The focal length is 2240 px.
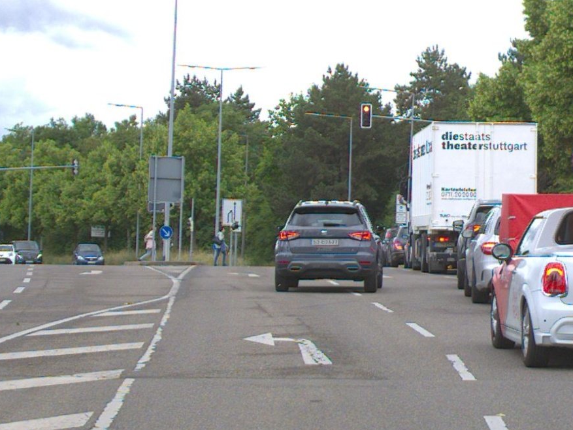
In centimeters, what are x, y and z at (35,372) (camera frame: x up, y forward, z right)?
(-126, 1815, -202)

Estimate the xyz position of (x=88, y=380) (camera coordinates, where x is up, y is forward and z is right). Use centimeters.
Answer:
(-128, 1751, -154)

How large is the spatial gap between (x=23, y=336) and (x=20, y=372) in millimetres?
4534

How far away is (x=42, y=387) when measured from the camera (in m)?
16.9

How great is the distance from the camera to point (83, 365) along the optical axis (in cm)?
1905

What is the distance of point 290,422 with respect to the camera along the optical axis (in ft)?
47.6

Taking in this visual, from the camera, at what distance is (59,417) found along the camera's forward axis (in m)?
14.5

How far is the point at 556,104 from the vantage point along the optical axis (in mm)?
66345

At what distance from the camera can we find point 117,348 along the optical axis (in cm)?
2082

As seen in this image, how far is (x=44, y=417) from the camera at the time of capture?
14507 mm

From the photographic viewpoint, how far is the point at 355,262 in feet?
120

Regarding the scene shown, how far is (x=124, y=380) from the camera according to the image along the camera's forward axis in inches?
694

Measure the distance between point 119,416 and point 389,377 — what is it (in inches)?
151

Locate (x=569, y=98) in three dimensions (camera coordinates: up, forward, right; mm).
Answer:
(3462, 66586, 8454)
